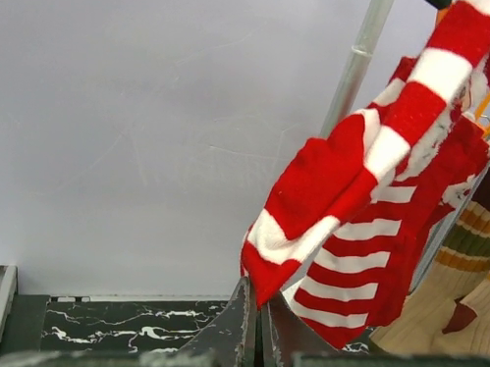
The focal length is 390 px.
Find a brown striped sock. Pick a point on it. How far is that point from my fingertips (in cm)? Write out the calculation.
Where the fingertips would meet: at (258, 287), depth ≈ 14.9 cm
Brown striped sock: at (476, 241), depth ≈ 39.9 cm
Forward = object depth - fingertip depth = 39.9 - 14.9 = 25.0 cm
Right of the fingertips ≈ 22.5 cm
Down from the fingertips ≈ -1.4 cm
Distance = sqrt(forward^2 + right^2 + down^2) = sqrt(25.0^2 + 22.5^2 + (-1.4)^2) = 33.7 cm
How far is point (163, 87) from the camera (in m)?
0.47
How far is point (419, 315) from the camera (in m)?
0.46
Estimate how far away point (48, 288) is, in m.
0.55
